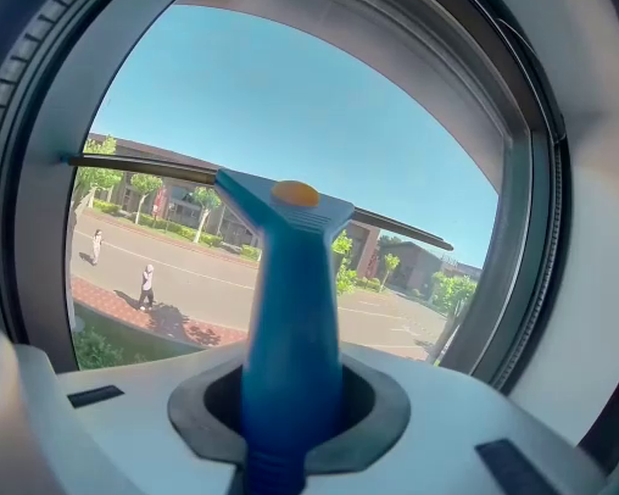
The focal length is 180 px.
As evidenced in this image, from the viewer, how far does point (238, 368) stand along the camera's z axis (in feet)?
0.200

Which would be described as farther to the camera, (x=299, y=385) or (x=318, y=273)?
(x=318, y=273)

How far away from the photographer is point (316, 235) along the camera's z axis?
8.9cm

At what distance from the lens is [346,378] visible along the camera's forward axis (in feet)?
0.219

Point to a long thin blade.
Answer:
(169, 168)

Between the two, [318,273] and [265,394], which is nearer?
[265,394]

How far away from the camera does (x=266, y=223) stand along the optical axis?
0.304 ft

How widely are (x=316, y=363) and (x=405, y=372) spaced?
4.3 centimetres

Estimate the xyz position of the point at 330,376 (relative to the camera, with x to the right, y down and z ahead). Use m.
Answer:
(0.009, 0.050, 0.064)

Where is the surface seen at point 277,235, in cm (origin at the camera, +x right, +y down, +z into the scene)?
(-1.5, -0.6, 8.7)

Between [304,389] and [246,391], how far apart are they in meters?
0.022

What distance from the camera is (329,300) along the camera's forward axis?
7.8cm

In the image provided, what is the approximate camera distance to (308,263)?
0.081 m

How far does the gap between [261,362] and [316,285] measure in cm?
3.8

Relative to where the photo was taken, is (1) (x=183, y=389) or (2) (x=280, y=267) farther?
(2) (x=280, y=267)

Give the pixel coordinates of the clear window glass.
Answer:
(266, 93)

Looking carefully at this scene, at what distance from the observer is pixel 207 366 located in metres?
0.060

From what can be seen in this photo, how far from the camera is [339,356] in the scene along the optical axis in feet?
0.230
